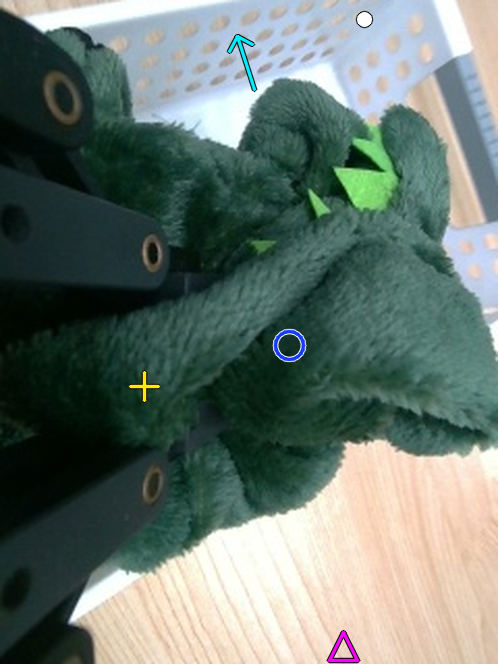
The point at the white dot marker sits 214 millimeters from the camera.
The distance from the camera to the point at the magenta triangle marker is 268 millimeters.
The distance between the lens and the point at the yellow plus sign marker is 73 millimeters.
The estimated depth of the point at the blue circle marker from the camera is 80 millimeters.
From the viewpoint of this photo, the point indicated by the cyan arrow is 182 millimeters away.
